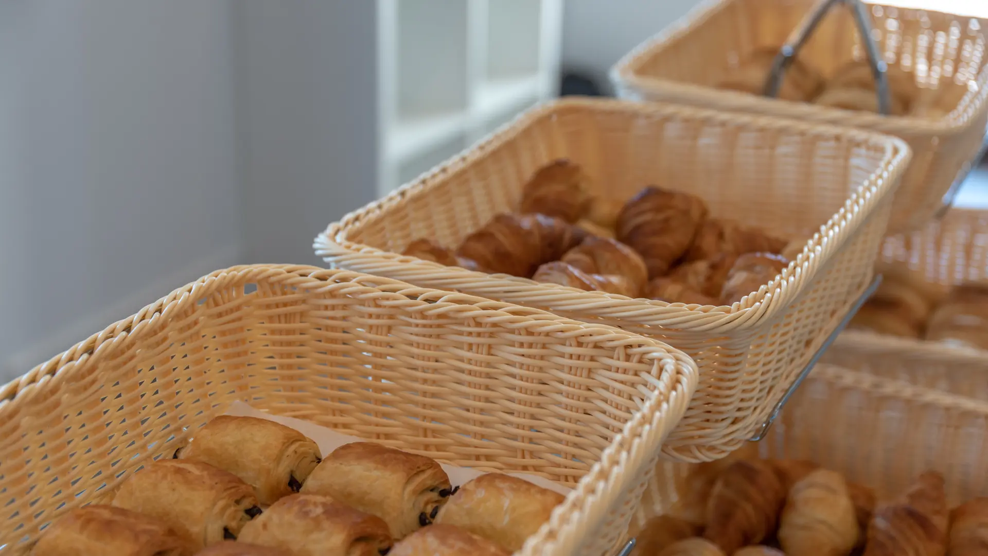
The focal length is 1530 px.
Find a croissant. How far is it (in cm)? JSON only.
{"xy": [519, 243], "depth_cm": 112.9}
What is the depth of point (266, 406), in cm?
97.5
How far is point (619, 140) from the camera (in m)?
1.381
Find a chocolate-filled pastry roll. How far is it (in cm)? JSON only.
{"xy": [383, 484], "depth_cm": 86.4}
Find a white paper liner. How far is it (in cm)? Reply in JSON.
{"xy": [340, 440], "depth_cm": 95.7}
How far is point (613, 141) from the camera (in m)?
1.385
